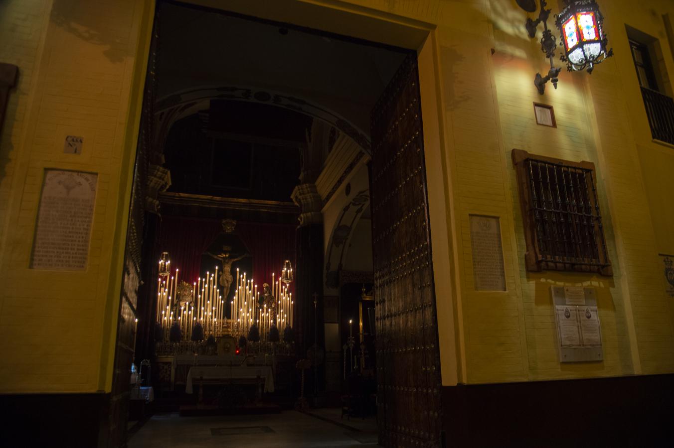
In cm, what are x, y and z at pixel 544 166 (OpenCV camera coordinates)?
(212, -59, 486)

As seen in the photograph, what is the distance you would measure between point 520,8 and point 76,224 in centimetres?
513

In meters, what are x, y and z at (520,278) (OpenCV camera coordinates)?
(1.72, 0.51, 4.45)

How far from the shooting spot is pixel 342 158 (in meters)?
10.7

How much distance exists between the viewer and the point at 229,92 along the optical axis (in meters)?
7.31

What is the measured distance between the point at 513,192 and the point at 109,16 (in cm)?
397

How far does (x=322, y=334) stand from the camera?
37.6 feet

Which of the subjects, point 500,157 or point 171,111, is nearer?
point 500,157

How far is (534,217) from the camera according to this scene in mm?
4586

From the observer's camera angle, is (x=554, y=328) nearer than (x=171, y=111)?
Yes

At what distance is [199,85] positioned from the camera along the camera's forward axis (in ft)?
23.1

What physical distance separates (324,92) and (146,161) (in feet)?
11.1

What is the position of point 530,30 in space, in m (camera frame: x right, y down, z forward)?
(2.19, -2.19, 5.38)

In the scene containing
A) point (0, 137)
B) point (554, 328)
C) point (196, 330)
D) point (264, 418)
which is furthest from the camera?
point (196, 330)

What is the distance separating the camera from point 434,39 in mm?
4891

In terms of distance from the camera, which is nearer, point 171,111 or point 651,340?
point 651,340

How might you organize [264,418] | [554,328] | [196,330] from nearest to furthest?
[554,328]
[264,418]
[196,330]

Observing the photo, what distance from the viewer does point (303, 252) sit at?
1235 centimetres

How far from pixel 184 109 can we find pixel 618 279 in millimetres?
8164

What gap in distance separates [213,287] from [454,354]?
372 inches

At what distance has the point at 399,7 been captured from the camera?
4.77 m

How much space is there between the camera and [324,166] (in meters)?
12.0

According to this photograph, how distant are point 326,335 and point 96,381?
8664mm
